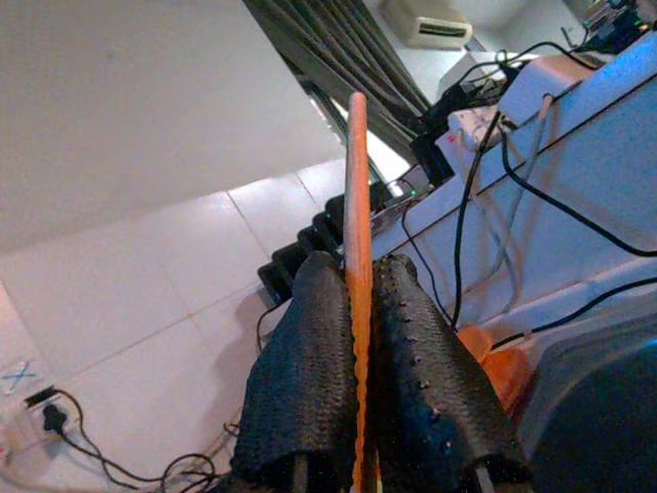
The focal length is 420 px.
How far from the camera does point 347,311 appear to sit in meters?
0.074

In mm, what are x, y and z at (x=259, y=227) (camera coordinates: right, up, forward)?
(-196, 34, 1149)

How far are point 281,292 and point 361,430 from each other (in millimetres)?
912

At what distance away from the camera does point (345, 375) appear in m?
0.061

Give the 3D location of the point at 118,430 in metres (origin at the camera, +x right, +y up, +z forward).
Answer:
(-0.392, -0.357, 0.751)

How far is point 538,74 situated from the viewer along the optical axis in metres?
0.419

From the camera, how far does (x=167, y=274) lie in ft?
3.083

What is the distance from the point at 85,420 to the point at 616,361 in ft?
2.697

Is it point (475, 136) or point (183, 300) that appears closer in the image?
point (475, 136)

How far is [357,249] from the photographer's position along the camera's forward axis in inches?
3.57

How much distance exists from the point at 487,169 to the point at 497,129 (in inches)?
2.00

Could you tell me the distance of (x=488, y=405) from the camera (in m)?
0.059

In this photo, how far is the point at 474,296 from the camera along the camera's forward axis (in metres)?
0.598

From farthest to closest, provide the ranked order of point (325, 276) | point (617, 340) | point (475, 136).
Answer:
point (475, 136)
point (617, 340)
point (325, 276)

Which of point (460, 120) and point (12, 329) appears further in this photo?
point (12, 329)

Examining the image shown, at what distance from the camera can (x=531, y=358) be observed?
1.585 feet

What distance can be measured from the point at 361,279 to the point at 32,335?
0.877 meters

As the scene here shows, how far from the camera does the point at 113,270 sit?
0.881m

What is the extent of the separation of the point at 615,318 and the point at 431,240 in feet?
0.781

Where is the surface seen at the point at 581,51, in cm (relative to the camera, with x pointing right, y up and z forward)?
(29.9, 22.2, 47.8)

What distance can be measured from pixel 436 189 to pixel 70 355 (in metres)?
0.727

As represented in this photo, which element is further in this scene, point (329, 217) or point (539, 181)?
point (329, 217)

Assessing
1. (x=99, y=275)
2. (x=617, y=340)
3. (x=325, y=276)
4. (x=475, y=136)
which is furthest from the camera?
(x=99, y=275)
